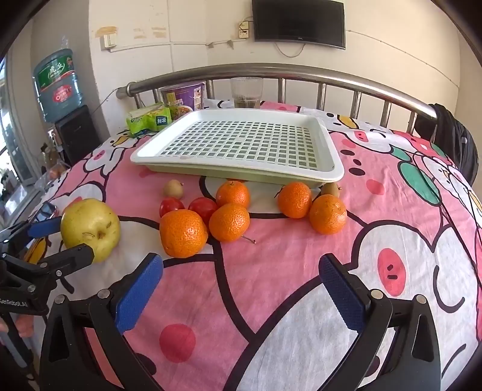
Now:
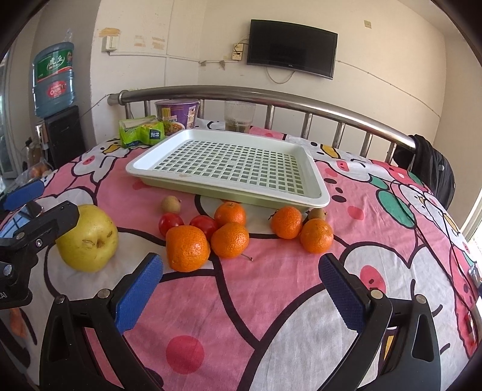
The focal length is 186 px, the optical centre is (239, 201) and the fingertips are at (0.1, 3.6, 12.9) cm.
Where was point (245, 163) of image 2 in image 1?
[254, 139]
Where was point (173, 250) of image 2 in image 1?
[165, 237]
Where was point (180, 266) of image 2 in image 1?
[174, 253]
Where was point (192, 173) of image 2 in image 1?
[197, 154]
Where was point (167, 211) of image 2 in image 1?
[168, 196]
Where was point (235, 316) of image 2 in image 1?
[232, 305]
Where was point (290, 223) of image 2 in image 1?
[296, 201]
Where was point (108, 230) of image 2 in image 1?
[107, 221]
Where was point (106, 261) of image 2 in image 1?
[109, 251]
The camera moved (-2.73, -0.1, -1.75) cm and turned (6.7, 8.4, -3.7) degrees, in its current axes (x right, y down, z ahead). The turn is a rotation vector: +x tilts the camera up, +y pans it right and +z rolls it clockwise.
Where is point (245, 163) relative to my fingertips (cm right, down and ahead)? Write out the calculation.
Match in image 1: (254, 139)
Lens distortion: small
With the camera's turn undone = (254, 139) rotated by (-6.7, -8.4, 3.7) degrees = (230, 163)
Parallax in x = 230 − 245 = -15 px
Pixels from centre = 230 − 239 = -9 px
Depth = (focal length × move right − pixels from centre × move ahead) ÷ parallax = (186 × (-2.73) − (-9) × (-1.75)) ÷ (-15) = (-507.78 − 15.75) ÷ (-15) = -523.53 ÷ (-15) = 34.9 cm
Right of the camera = (x − centre x) × depth ÷ focal length = (245 − 239) × 34.9 ÷ 186 = 1.1 cm
Down from the camera = (y − centre y) × depth ÷ focal length = (163 − 201) × 34.9 ÷ 186 = -7.1 cm
Offset = (right, down, depth) − fingertips = (1.1, -7.1, 34.9) − (0.1, 3.6, 12.9) = (1.0, -10.7, 22.0) cm
Between the fingers? no
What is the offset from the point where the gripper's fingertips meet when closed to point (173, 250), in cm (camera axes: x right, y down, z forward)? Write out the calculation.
Match in image 1: (165, 237)
Lens distortion: small
With the camera's turn undone = (165, 237) rotated by (-6.7, -8.4, 3.7) degrees = (125, 258)
Parallax in x = 125 − 173 = -48 px
Pixels from centre = 125 − 239 = -114 px
Depth = (focal length × move right − pixels from centre × move ahead) ÷ parallax = (186 × (-2.73) − (-114) × (-1.75)) ÷ (-48) = (-507.78 − 199.5) ÷ (-48) = -707.28 ÷ (-48) = 14.7 cm
Right of the camera ≈ -5.7 cm
Down from the camera ≈ 4.3 cm
Offset = (right, down, depth) − fingertips = (-5.7, 4.3, 14.7) − (0.1, 3.6, 12.9) = (-5.8, 0.7, 1.8) cm
Between the fingers? no
